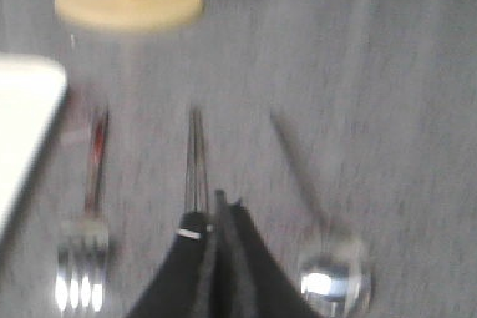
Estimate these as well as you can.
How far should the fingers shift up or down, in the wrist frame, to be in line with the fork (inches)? 4.3 down
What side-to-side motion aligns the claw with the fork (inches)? 2.5 to the left
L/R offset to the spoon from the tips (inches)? 2.2 to the right
